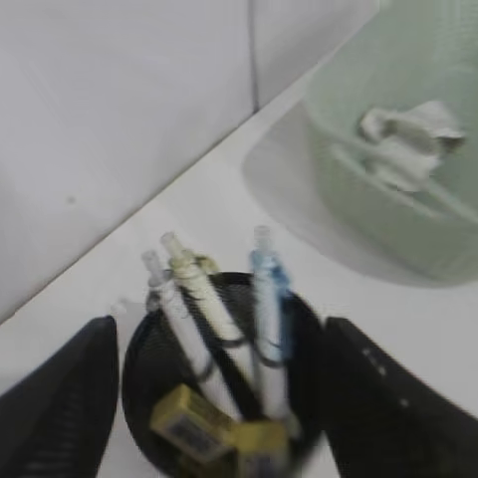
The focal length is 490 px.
Can you say whether moving the gripper left would take it toward the yellow eraser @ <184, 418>?
yes
Straight-line from the fingertips, is the pen holder @ <156, 363> further than 57 mm away?
yes
Would the fingertips undershoot the yellow eraser if the gripper advanced 60 mm?
no
